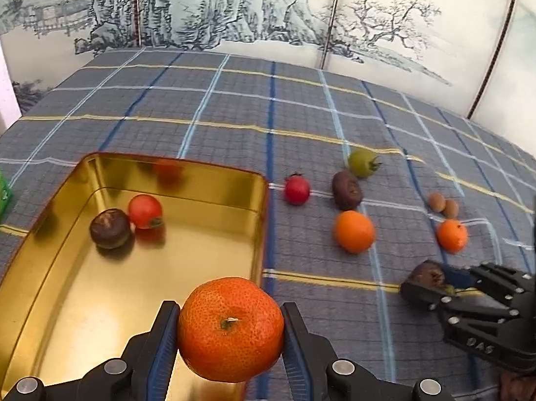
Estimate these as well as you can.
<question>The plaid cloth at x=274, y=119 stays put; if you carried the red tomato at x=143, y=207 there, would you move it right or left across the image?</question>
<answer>right</answer>
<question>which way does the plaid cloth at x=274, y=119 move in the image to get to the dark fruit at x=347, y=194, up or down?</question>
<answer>down</answer>
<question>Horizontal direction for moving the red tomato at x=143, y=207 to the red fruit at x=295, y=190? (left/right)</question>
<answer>right</answer>
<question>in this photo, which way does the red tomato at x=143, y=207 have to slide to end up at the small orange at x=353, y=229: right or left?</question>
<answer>right</answer>
